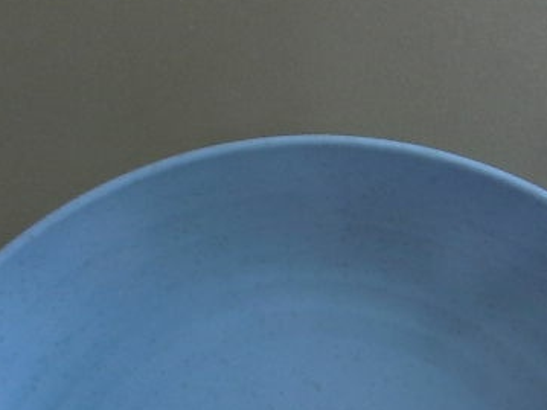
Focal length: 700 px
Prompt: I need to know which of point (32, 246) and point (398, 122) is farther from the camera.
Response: Point (398, 122).

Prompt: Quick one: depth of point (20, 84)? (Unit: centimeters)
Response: Approx. 21.8 cm.

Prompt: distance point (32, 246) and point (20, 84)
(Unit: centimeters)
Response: Approx. 6.7 cm.

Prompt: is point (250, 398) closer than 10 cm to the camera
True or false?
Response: False.

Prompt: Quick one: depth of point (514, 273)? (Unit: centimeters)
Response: Approx. 17.4 cm.

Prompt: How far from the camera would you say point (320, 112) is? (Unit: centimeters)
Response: Approx. 20.8 cm.

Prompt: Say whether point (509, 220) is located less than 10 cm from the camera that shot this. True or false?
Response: False.

